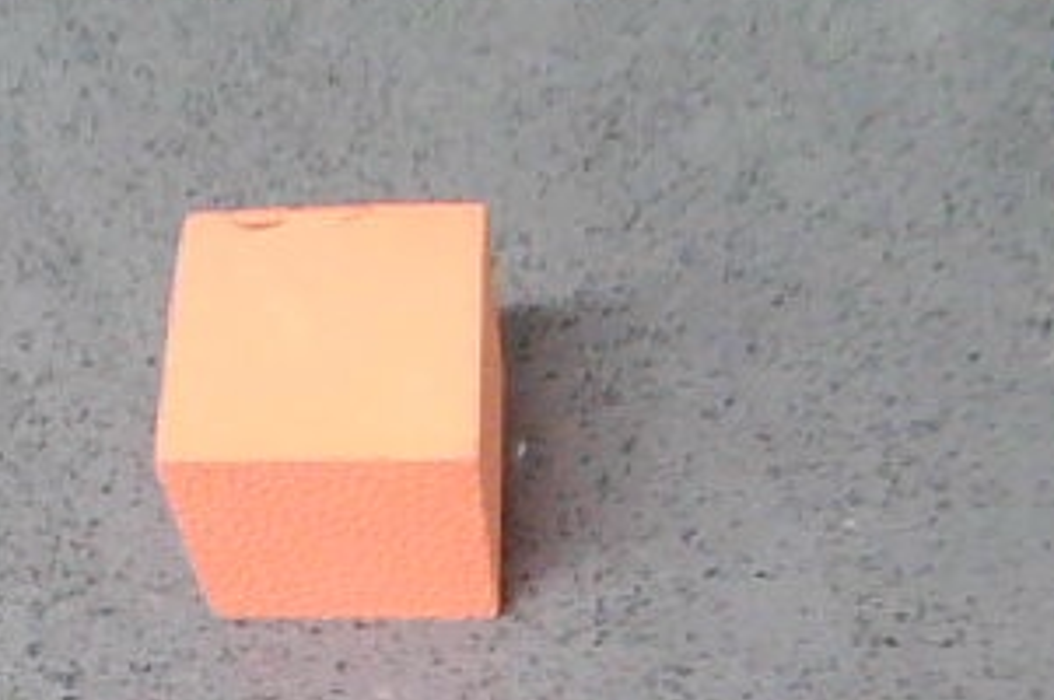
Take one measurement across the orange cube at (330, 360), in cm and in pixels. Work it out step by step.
Real span ≈ 8.2 cm
Edge pixels: (330, 208), (330, 617)
Span in pixels = 617 - 208 = 409 px
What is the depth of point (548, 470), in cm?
37.4
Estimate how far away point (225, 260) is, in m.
0.334
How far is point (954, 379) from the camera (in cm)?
37.6
